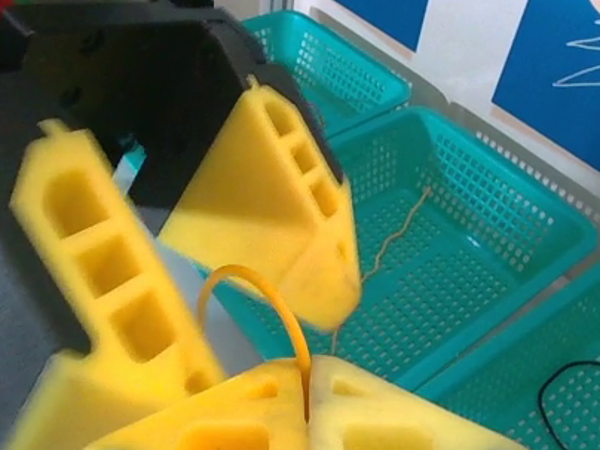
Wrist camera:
<question>What's the distance to pixel (410, 152) from the camera position, in inches? Format: JSON</question>
<answer>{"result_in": 28.0}</answer>
<question>Estimate depth: pixel (30, 98). Measure in inches. Format: JSON</question>
<answer>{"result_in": 4.0}</answer>
<question>Camera-to-pixel (429, 428) range, in inches? Format: JSON</question>
<answer>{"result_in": 2.9}</answer>
<question>i need the depth for pixel (317, 416)
Measure in inches. Format: JSON</question>
<answer>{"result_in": 2.9}</answer>
<question>Work out whether pixel (222, 260) or pixel (401, 360) is the more distant one. Format: JSON</question>
<answer>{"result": "pixel (401, 360)"}</answer>
<question>Can you estimate how far pixel (30, 98) is from pixel (268, 409), in inches? Format: JSON</question>
<answer>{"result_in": 2.7}</answer>
